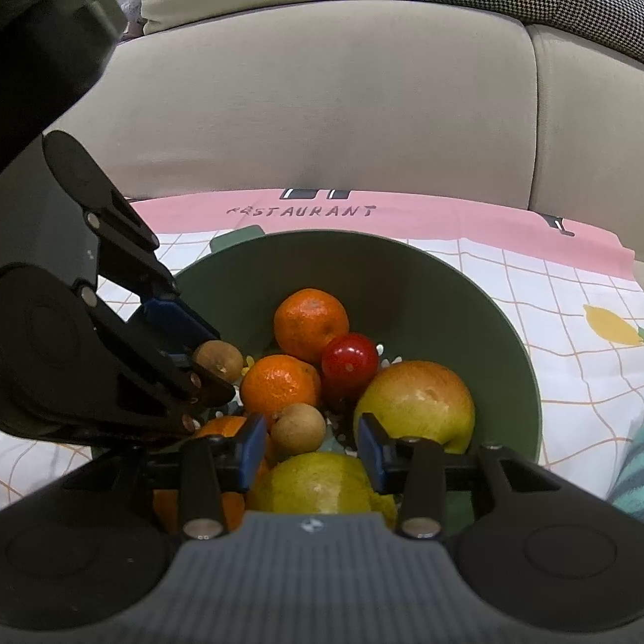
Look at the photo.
Query: Hit the small brown round fruit at <218, 356> from its right side, as seen in the image: would it move toward the picture's middle?
Result: No
Query: If the red fruit at <349, 358> tows the small brown round fruit at <218, 356> behind it, which way is the pair heading in the image, left or right?
Result: Right
